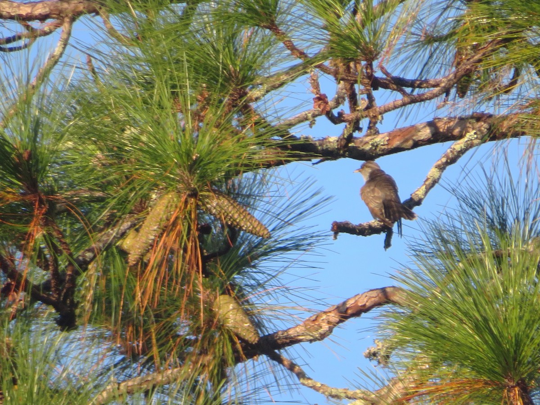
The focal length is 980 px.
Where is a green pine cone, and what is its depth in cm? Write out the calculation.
Location: (231, 213)
Opposite edges: (199, 194), (269, 235)
Size in the image = sqrt((269 - 199)**2 + (235 - 194)**2) = 81 px
Real size ~ 15.1 cm
Distance from the camera = focal length * real size / size in the image = 980 * 15.1 / 81 = 182.7 cm
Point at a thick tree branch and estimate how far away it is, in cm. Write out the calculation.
Location: (409, 137)
Opposite edges: (277, 162), (532, 123)
Size in the image = sqrt((532 - 277)**2 + (162 - 123)**2) = 258 px
Real size ~ 57.3 cm
Distance from the camera = focal length * real size / size in the image = 980 * 57.3 / 258 = 217.7 cm
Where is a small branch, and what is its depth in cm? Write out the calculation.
Location: (331, 319)
Opposite edges: (244, 353), (404, 290)
Size in the image = sqrt((404 - 244)**2 + (353 - 290)**2) = 172 px
Real size ~ 35.8 cm
Distance from the camera = focal length * real size / size in the image = 980 * 35.8 / 172 = 204.0 cm
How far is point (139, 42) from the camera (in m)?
1.877
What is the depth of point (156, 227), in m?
1.739
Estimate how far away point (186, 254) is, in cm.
181.8
